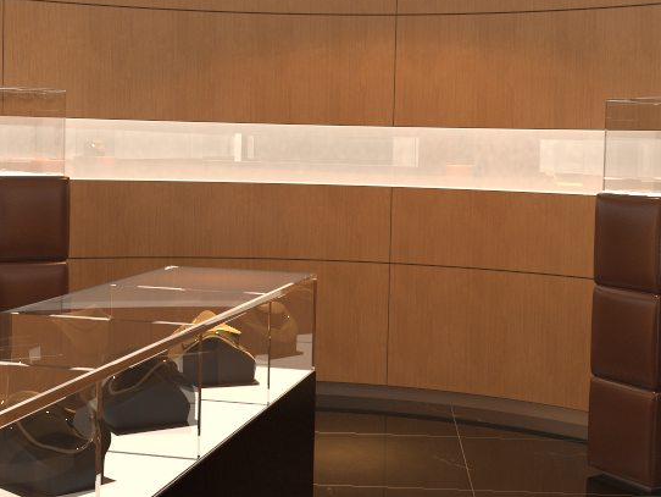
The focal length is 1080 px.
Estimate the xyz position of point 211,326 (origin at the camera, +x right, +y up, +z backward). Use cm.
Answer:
(-33, -22, -303)

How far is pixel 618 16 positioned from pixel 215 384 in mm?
4337

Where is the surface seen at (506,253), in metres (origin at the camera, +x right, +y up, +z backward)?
(1.14, -0.03, -7.00)

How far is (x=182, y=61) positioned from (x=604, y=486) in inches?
150

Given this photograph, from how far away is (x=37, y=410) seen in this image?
209 cm

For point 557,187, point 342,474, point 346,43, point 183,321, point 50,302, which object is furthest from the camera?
point 346,43

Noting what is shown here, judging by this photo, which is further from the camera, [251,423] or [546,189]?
[546,189]

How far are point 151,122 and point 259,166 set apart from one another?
30.6 inches

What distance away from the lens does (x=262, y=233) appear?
24.3ft

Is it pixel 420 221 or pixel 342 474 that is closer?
pixel 342 474

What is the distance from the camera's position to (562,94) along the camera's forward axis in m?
6.72

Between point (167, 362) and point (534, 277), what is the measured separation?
4.53 meters

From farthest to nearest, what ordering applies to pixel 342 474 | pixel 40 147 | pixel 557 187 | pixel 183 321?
pixel 557 187
pixel 40 147
pixel 342 474
pixel 183 321

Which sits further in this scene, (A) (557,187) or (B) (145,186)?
(B) (145,186)

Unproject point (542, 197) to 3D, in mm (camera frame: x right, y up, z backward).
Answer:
(1345, 326, -6845)

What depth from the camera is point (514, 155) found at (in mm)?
6929

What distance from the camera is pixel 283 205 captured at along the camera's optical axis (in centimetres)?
737

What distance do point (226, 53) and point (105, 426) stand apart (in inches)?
203

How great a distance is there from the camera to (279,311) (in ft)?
12.1

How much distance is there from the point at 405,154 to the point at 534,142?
88 cm

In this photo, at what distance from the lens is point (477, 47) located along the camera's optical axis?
6.98 metres

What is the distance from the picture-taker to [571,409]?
6893 millimetres

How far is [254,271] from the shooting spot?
419cm
